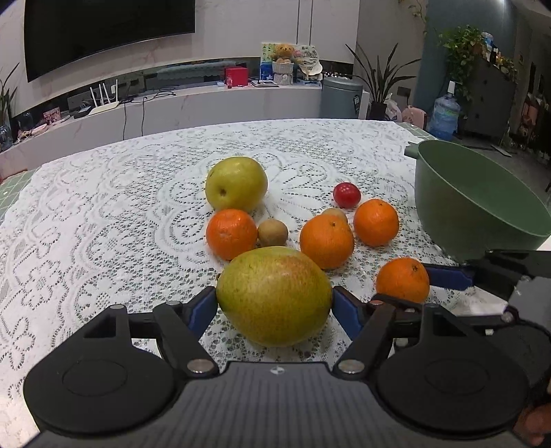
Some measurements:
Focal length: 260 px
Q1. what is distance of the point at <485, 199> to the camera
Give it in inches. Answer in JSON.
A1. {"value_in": 11.0}

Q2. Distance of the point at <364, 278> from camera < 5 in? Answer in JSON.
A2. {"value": false}

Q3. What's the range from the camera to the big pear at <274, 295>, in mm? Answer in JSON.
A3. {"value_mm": 123}

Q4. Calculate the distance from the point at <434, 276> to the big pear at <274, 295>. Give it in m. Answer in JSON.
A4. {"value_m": 0.135}

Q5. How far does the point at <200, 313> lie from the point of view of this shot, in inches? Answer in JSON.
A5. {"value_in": 4.4}

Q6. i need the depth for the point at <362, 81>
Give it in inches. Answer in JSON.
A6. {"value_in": 66.8}

